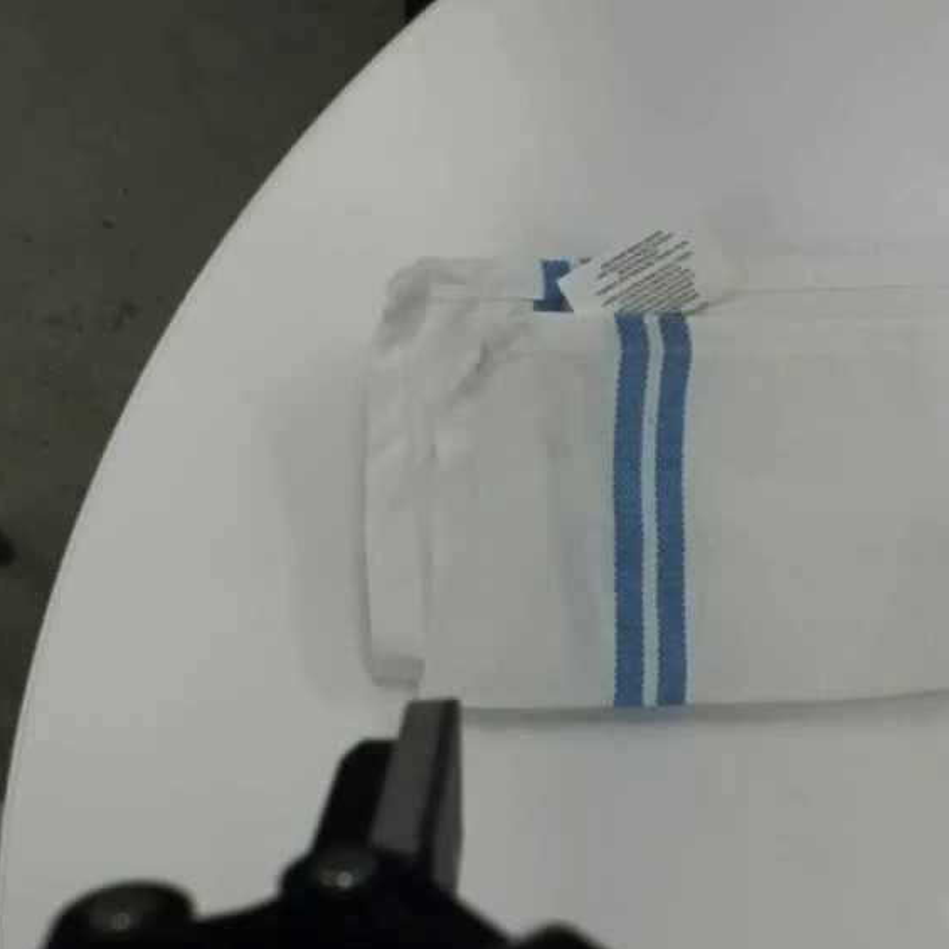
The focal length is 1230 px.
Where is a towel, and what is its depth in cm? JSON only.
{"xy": [879, 505], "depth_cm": 43.6}
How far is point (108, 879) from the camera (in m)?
0.425
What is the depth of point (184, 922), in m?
0.107
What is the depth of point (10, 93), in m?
1.118
